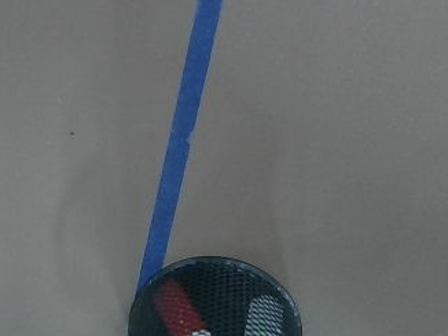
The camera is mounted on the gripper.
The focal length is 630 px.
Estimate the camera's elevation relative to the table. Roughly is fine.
11 in
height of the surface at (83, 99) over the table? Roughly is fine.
0 in
